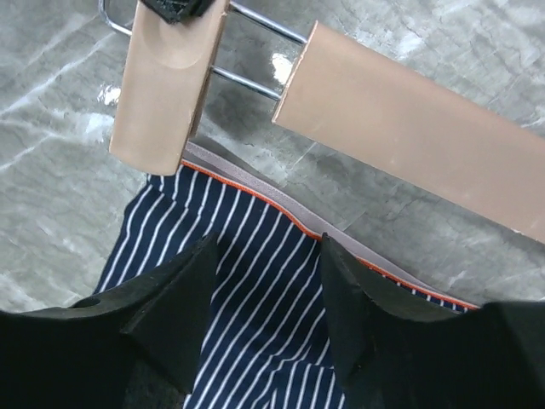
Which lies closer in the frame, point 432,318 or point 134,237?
point 432,318

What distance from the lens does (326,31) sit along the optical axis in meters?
0.085

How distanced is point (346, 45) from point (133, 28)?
54 millimetres

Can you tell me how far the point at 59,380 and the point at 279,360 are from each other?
4.93 inches

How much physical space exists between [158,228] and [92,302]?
7.6 centimetres

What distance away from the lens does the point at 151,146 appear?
96 mm

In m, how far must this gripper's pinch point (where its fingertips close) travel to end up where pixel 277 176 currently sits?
0.030

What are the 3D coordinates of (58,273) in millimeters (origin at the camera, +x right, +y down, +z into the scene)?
(-113, 36, 169)

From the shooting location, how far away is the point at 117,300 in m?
0.079

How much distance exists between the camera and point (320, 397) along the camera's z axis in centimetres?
16.1

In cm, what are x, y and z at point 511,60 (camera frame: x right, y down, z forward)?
(9.4, -5.7, 13.4)

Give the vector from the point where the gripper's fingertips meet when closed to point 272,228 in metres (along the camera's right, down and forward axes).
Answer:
(0.003, -0.007, 0.004)

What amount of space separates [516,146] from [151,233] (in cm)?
14.3

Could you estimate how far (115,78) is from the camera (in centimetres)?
14.8

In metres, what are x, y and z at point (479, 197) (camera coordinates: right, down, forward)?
(0.064, -0.002, 0.106)

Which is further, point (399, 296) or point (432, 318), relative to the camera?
point (399, 296)

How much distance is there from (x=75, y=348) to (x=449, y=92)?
10.3 cm

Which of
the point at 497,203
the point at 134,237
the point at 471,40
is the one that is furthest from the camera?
the point at 134,237

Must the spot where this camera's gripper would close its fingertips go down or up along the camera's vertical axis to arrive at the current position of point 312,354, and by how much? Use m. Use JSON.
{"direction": "down", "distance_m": 0.054}

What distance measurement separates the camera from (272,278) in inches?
6.11

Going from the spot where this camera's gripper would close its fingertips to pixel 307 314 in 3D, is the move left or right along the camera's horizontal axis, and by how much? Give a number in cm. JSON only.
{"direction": "right", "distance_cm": 1.9}

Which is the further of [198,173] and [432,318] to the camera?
[198,173]

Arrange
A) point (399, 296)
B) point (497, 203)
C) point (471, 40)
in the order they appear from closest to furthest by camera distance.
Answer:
point (399, 296)
point (497, 203)
point (471, 40)

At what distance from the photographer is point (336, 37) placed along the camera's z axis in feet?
0.280

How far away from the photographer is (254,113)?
0.146 meters

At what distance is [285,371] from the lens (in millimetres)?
163
